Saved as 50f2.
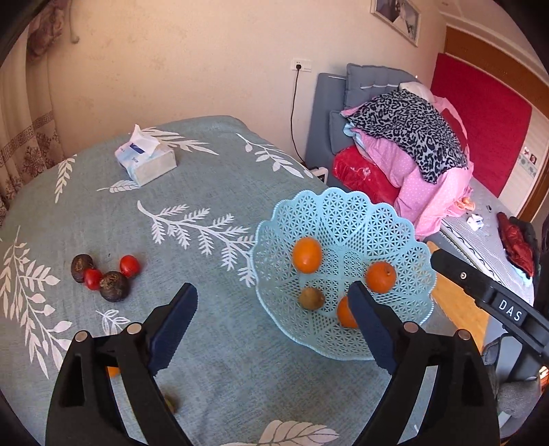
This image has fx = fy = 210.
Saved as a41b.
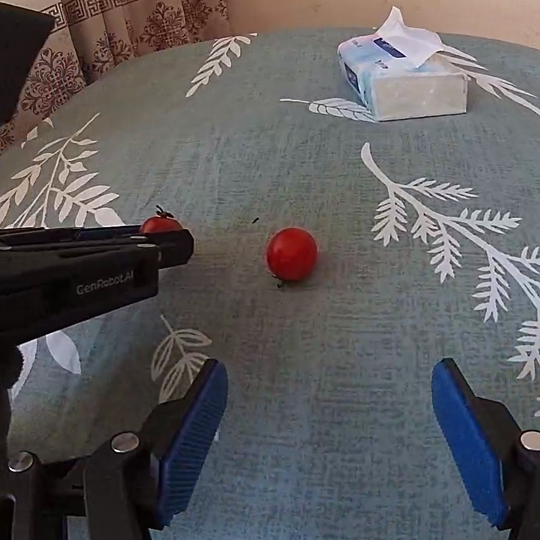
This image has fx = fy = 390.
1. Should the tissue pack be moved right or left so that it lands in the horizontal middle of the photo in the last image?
left
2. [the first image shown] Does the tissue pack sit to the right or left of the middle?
left
